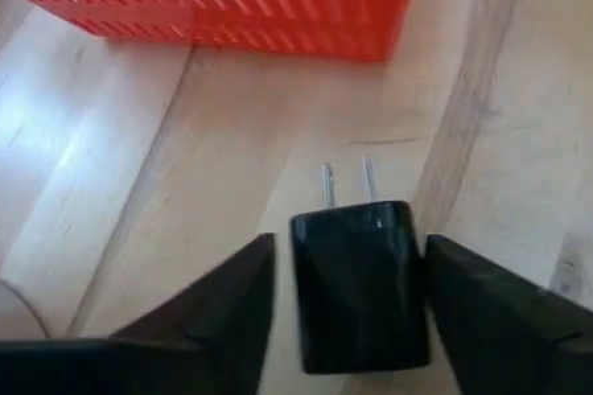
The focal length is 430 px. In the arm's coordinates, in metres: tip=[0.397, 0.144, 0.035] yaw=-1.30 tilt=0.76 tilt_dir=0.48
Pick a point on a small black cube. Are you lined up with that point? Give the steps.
Small black cube: at (358, 287)
Where the gripper would land if lowered straight down: (352, 253)
Gap right in the image ≈ 0.001 m
Gap up in the image ≈ -0.010 m
Image right, in the arm's axes = (cos(yaw), sin(yaw)) = (cos(-1.30), sin(-1.30)) = (0.267, -0.964)
Image up, in the arm's axes = (-sin(yaw), cos(yaw)) = (0.964, 0.267)
Move = gap right × image right + gap up × image up = 0.001 × (0.267, -0.964) + (-0.010) × (0.964, 0.267) = (-0.009, -0.004) m
New position = tip + move = (0.397, 0.144) + (-0.009, -0.004) = (0.388, 0.140) m
Distance to move = √((-0.009)² + (-0.004)²) = 0.010 m
Lined up (within 0.02 m)? 0.010 < 0.02, so yes
